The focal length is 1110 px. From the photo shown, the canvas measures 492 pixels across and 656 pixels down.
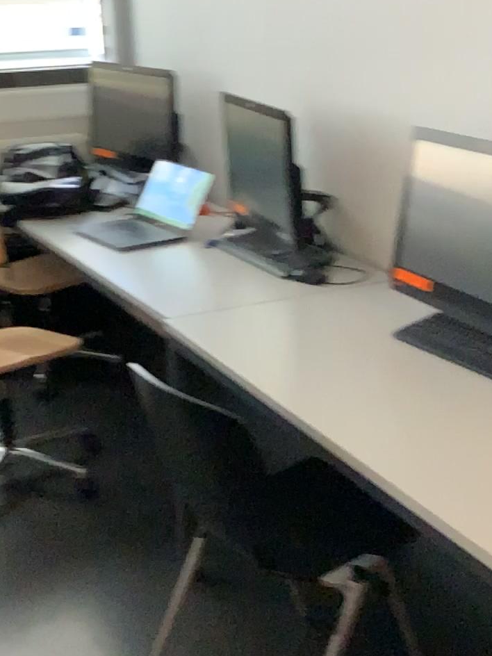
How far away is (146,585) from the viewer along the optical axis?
2.95 m

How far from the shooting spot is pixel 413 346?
2516 millimetres

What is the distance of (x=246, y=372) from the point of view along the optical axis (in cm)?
240

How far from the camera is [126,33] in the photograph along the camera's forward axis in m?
4.62

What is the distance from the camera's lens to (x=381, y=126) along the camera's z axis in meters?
3.01

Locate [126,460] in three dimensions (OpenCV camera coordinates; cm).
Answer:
(-39, 44, 365)

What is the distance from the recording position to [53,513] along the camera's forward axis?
3.35 metres

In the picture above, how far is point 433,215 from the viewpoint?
2.48 meters

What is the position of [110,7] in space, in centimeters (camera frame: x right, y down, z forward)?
(-56, -133, 469)

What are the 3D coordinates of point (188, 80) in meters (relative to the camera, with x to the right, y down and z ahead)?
(-0.21, -0.91, 4.12)

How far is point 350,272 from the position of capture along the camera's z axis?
3.13 meters

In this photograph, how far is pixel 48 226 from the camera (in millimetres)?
3664

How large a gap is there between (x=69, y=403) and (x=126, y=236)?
873 mm

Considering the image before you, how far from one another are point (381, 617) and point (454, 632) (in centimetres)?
18
